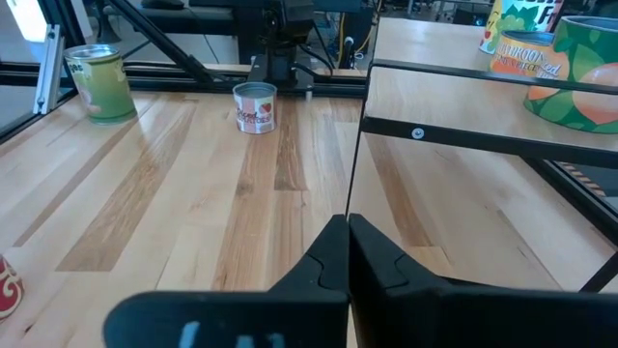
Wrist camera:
From the image, estimate how long the can at (x=93, y=59) really is. No need to be exact. Tell me briefly. -> 12 cm, roughly.
Quick one: is the can at (x=93, y=59) under 10 cm wide? Yes or no? -> yes
how far away is the can at (x=93, y=59) from the camera in this shot
No need to be exact. Tell me briefly. -> Somewhere near 42 cm.
